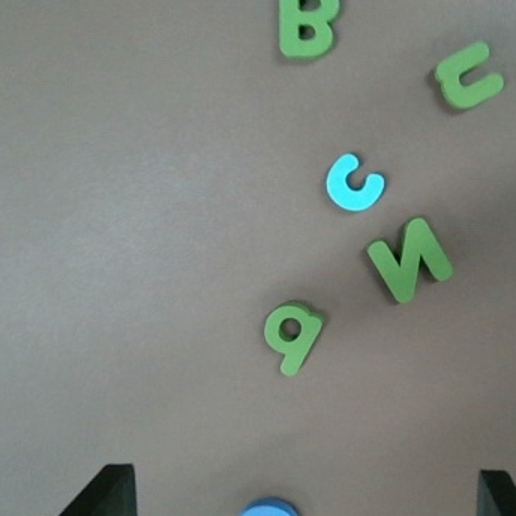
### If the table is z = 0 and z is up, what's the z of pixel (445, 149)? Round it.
0 cm

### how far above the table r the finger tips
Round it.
12 cm

